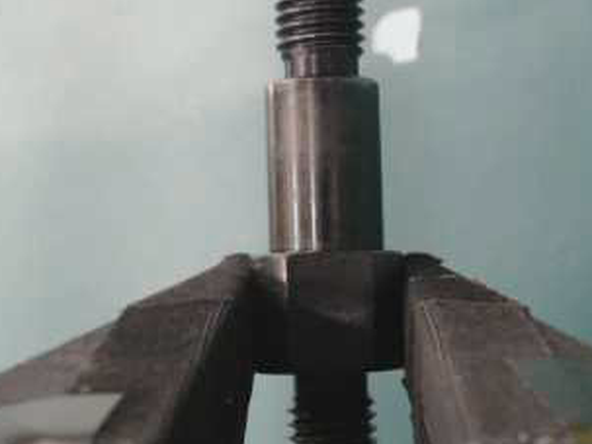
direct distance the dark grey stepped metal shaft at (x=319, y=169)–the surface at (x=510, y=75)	5.6 inches
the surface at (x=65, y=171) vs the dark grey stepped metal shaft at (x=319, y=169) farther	the surface at (x=65, y=171)
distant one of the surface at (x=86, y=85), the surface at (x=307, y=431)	the surface at (x=86, y=85)
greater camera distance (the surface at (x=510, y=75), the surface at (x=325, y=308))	the surface at (x=510, y=75)
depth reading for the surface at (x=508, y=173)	10.7 inches
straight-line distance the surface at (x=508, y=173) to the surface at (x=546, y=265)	0.9 inches
